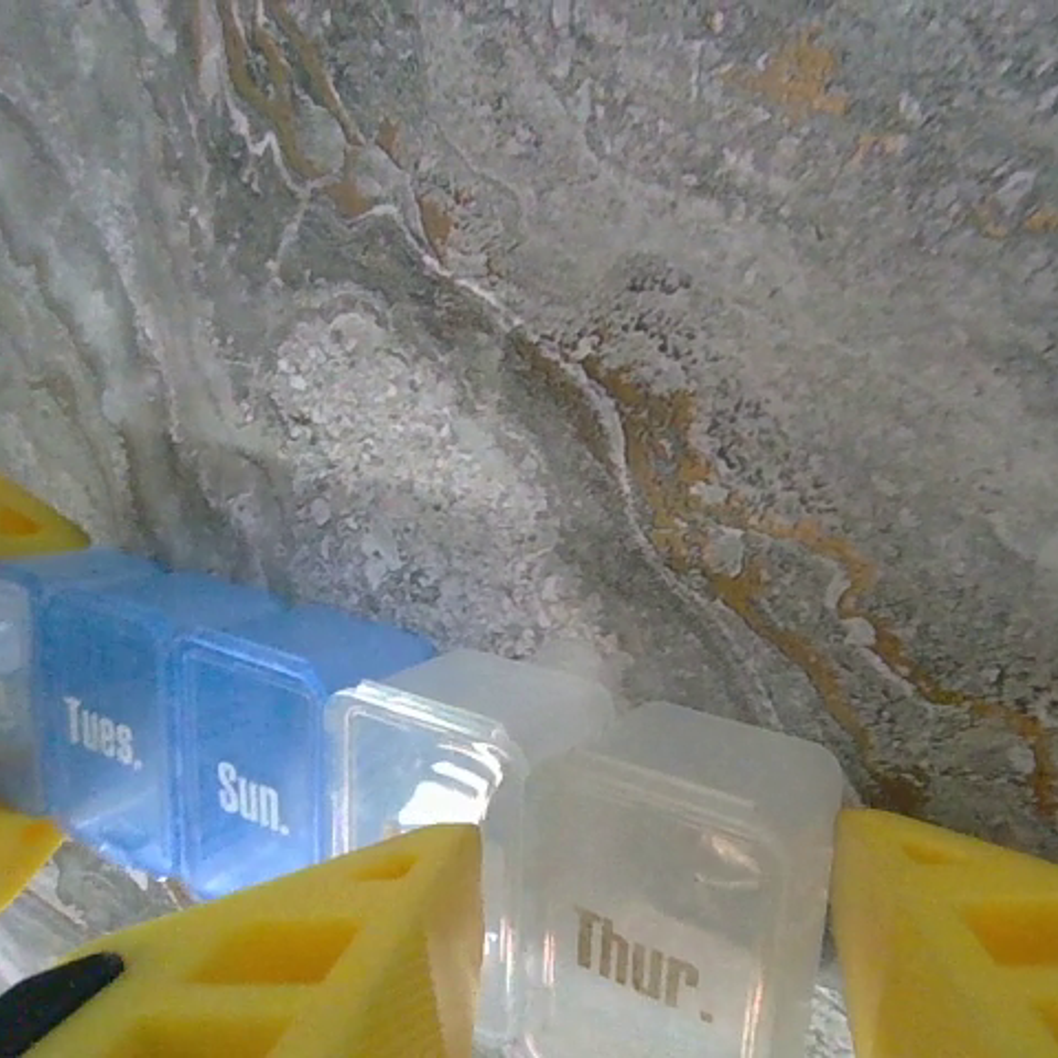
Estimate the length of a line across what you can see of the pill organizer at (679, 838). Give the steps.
True size ≈ 3.2 cm
Opposite edges: (525, 877), (827, 891)
Apparent size = √((827 − 525)² + (891 − 877)²) = 302 px
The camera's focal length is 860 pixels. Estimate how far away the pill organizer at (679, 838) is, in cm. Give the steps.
Distance from the camera = focal length × true size ÷ apparent size = 860 × 3.2 ÷ 302 = 9.1 cm
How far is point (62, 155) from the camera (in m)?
0.14
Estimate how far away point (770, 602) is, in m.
0.10
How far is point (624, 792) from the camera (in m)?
0.09
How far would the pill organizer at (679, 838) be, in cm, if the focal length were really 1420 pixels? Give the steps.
Distance from the camera = focal length × true size ÷ apparent size = 1420 × 3.2 ÷ 302 = 15.0 cm
